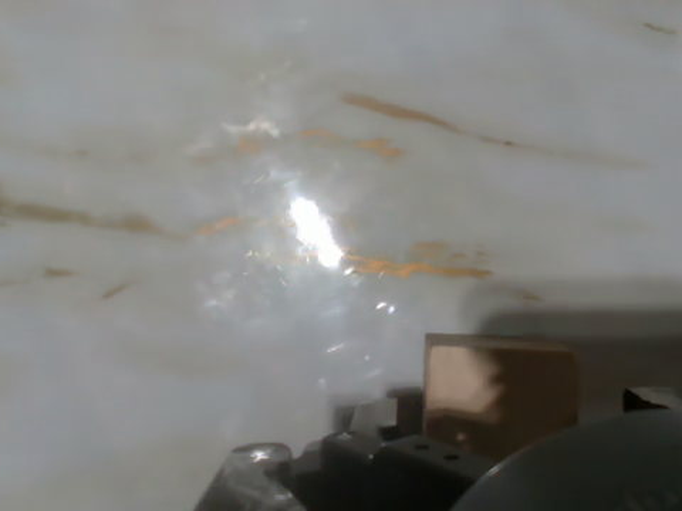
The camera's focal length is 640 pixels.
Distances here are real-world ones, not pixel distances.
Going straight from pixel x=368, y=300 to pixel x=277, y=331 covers 4 cm.
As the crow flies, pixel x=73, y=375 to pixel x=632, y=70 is 25 cm.
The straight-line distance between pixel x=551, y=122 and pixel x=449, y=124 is 4 cm.
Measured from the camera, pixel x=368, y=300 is 26 cm away.
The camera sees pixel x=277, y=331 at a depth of 26 cm.
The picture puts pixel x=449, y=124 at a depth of 26 cm.
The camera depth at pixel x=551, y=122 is 25 cm.
